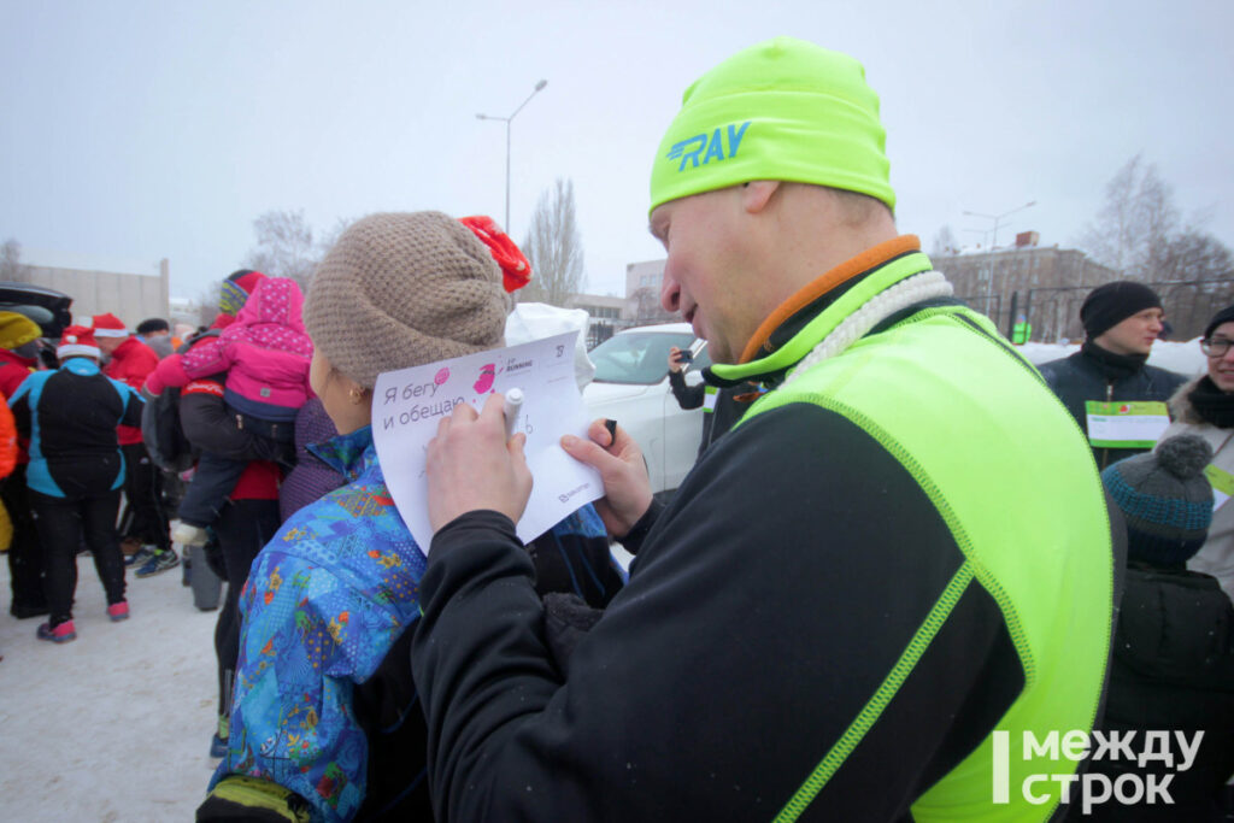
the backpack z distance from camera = 8.4 ft
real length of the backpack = 1.5 ft
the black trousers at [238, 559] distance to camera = 7.5 ft
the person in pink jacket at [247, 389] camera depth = 7.3 ft
